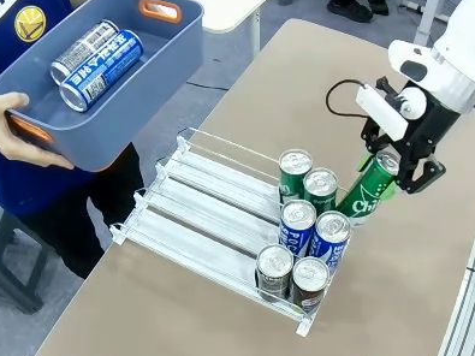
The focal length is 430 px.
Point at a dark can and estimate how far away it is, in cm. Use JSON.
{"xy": [310, 273], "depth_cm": 59.2}
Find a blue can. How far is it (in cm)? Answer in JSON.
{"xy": [99, 72], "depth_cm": 55.6}
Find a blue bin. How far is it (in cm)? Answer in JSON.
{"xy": [91, 138], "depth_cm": 50.9}
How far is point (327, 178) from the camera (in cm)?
64.1
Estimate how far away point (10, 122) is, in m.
0.51
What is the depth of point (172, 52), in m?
0.54
